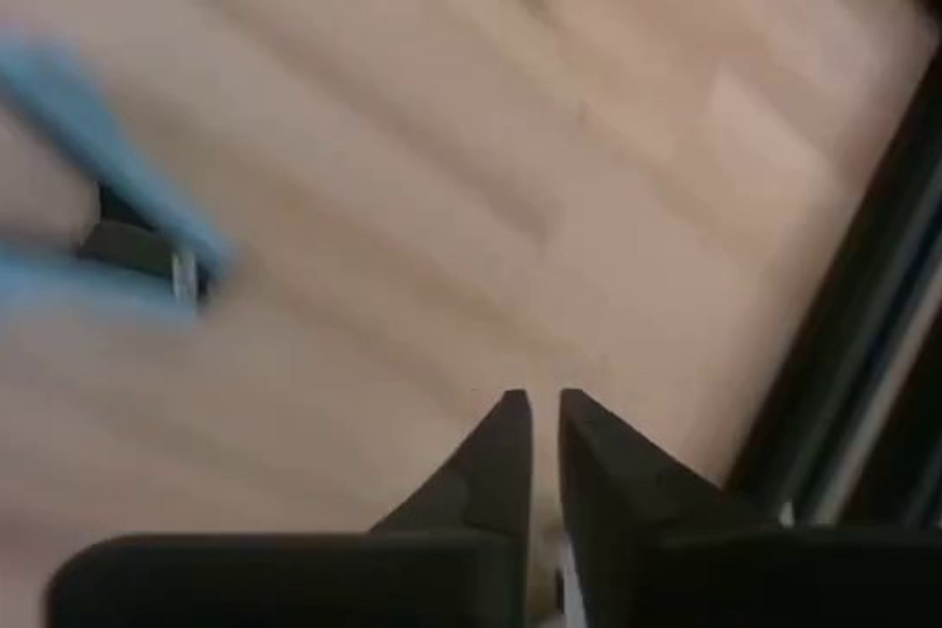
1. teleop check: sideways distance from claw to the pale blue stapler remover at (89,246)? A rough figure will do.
The side offset from the fingertips to the pale blue stapler remover at (89,246) works out to 9 cm to the left.
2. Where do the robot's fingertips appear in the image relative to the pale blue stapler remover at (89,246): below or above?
The robot's fingertips appear below the pale blue stapler remover at (89,246) in the image.
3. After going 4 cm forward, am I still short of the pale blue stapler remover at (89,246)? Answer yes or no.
No.
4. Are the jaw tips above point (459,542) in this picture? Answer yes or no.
Yes.
